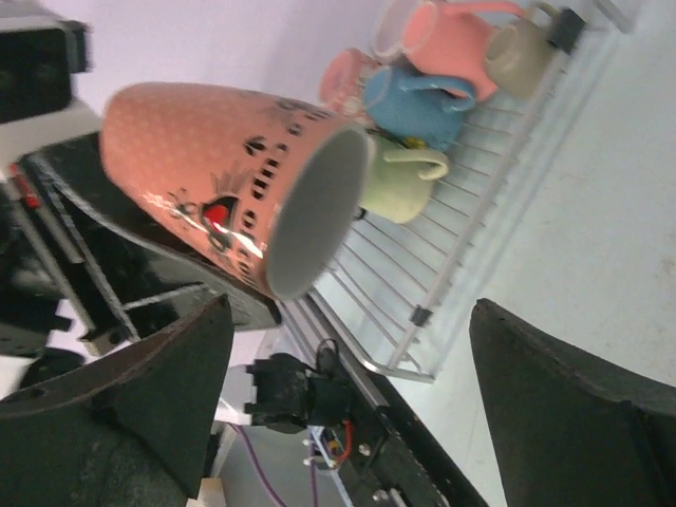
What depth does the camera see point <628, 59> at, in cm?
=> around 41.9 centimeters
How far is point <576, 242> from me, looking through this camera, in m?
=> around 0.415 meters
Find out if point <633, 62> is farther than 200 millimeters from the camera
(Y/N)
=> Y
